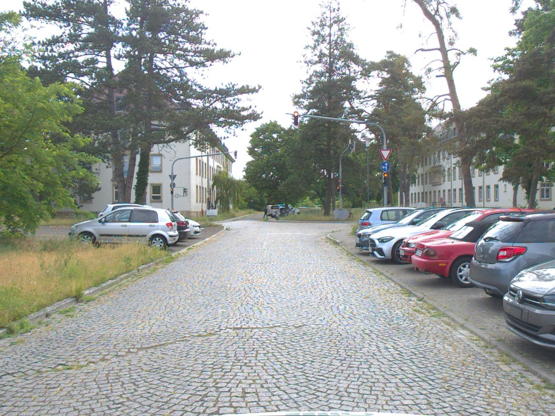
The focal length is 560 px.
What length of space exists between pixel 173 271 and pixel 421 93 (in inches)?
1223

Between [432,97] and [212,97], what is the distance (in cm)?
1599

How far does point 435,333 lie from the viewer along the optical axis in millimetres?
7095

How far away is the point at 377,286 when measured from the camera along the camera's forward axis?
11274mm

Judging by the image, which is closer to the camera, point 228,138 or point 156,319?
point 156,319

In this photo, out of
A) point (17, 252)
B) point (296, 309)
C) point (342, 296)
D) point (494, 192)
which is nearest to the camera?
point (296, 309)

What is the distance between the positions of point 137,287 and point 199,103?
3067cm

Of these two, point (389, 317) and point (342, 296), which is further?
point (342, 296)

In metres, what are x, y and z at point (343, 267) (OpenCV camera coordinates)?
(1.75, 1.48, 14.70)

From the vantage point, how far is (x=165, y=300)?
31.2ft

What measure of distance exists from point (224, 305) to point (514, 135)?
51.9 ft

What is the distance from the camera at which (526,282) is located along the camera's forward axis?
630cm

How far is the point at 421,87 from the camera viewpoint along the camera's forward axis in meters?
40.4

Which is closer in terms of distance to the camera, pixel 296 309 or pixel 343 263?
pixel 296 309

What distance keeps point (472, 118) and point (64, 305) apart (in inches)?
660

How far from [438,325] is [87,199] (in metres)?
60.5

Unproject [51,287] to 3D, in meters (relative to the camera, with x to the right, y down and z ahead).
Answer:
(-4.03, 1.35, 10.19)

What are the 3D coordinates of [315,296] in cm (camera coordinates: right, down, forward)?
(65, 146, 963)

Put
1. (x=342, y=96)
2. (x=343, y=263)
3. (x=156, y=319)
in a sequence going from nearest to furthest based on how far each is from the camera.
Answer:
1. (x=156, y=319)
2. (x=343, y=263)
3. (x=342, y=96)

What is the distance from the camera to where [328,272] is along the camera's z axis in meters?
13.3

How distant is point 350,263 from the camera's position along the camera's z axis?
51.3 feet

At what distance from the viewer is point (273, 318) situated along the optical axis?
25.9 feet

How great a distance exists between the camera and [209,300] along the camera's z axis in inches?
366
